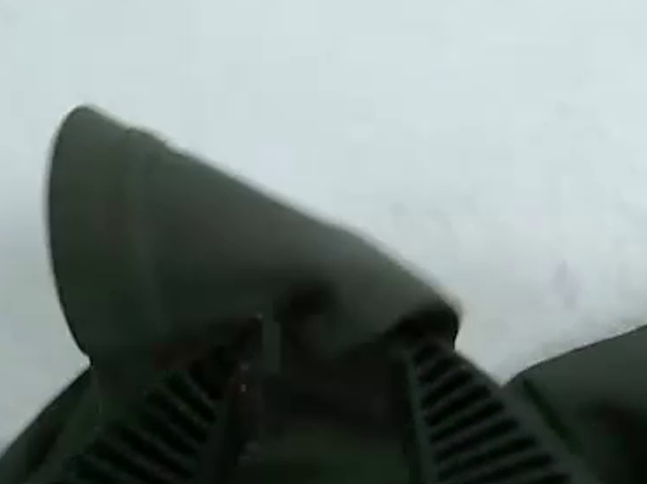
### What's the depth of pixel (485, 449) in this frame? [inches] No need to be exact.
4 in

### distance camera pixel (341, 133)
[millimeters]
263 mm

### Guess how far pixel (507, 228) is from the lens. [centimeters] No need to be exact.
25 cm

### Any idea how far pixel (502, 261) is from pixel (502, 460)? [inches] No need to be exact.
6 in

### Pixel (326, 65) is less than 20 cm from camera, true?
no

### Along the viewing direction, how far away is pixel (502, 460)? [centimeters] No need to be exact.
10 cm

